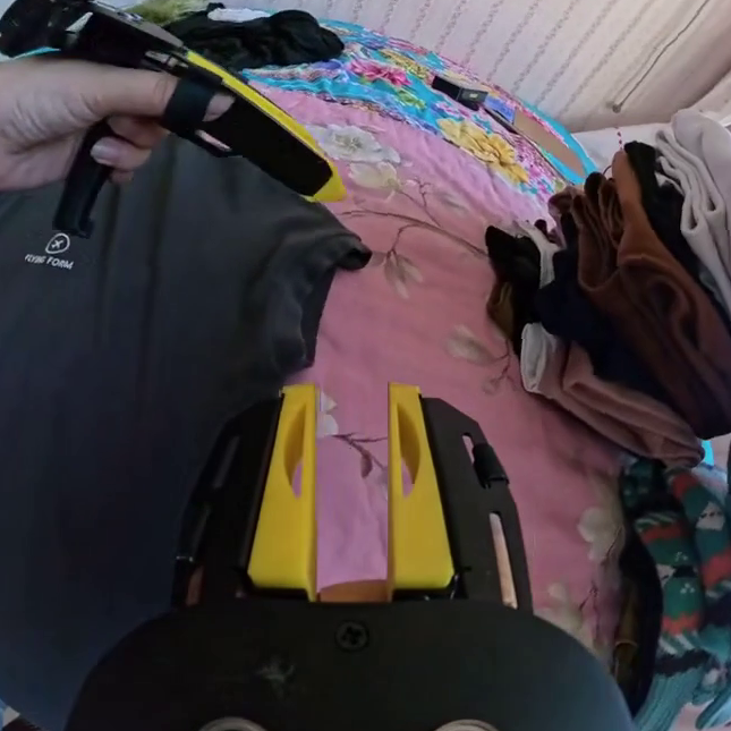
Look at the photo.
Next: the pink floral bedspread at <419, 306> or the navy short sleeve shirt at <67, 365>, which is closer to the camera? -> For the pink floral bedspread at <419, 306> versus the navy short sleeve shirt at <67, 365>, closer to the camera is the navy short sleeve shirt.
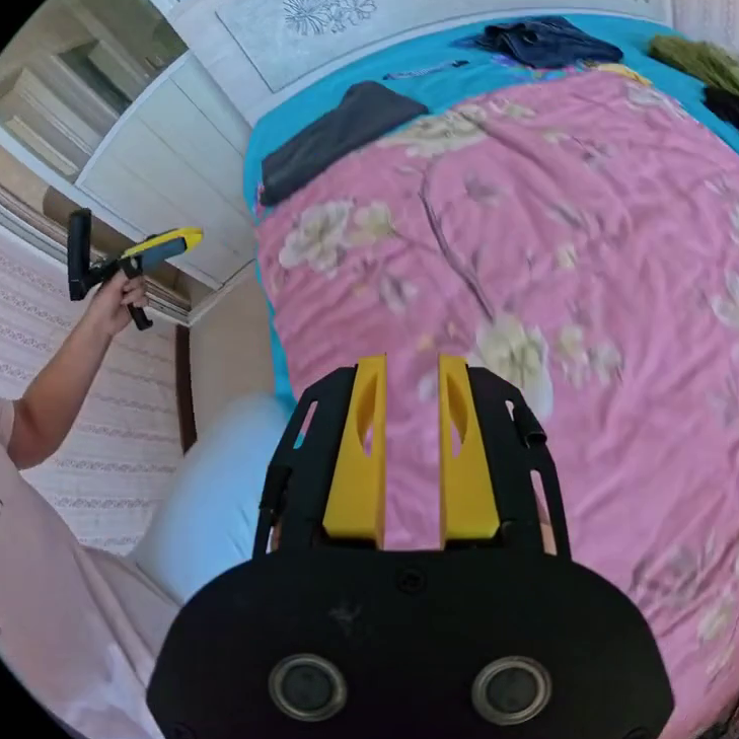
Next: the surface at <574, 237> or the surface at <281, 410>, which is closer to the camera? -> For the surface at <574, 237> versus the surface at <281, 410>, closer to the camera is the surface at <574, 237>.
